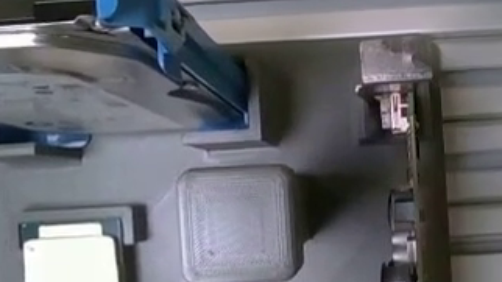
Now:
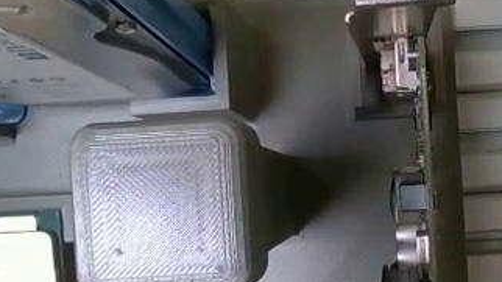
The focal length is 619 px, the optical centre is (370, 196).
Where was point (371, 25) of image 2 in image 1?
[373, 87]
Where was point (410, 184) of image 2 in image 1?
[402, 201]
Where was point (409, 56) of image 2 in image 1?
[401, 106]
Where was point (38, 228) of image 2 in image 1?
[103, 233]
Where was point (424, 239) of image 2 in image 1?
[413, 243]
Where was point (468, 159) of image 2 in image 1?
[451, 176]
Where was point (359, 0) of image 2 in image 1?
[365, 79]
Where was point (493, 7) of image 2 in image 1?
[473, 51]
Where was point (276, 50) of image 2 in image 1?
[295, 87]
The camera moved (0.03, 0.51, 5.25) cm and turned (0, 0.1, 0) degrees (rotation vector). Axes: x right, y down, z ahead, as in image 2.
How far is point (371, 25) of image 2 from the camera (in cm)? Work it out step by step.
Match in image 1: (373, 87)
Lens distortion: small
With the camera's turn undone = (373, 87) rotated by (0, -0.1, 0) degrees = (372, 87)
Disparity in y = 87 - 25 = 62 px
Pixels from centre = 87 - 196 = -109 px
Depth = (focal length × move down - pixels from centre × move ahead) / disparity = (619 × 0.51 - (-109) × 5.25) / 62 = (315.69 - (-572.25)) / 62 = 887.94 / 62 = 14.3 cm
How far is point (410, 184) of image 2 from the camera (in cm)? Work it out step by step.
Match in image 1: (402, 201)
Lens distortion: small
With the camera's turn undone = (402, 201) rotated by (0, -0.1, 0) degrees = (401, 201)
Disparity in y = 201 - 184 = 17 px
Pixels from centre = 201 - 196 = 5 px
Depth = (focal length × move down - pixels from centre × move ahead) / disparity = (619 × 0.51 - 5 × 5.25) / 17 = (315.69 - 26.25) / 17 = 289.44 / 17 = 17.0 cm
